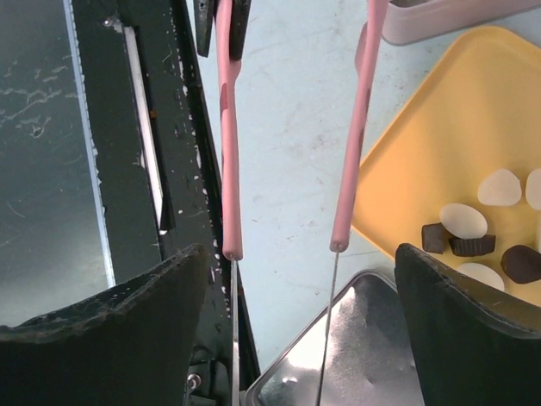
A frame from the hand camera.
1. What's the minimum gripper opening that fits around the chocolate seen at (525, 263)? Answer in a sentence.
My estimate is 3.3 cm.
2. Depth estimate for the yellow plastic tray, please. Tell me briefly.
32.9 cm.
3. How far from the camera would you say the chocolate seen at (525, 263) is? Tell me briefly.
Somewhere near 30.1 cm.
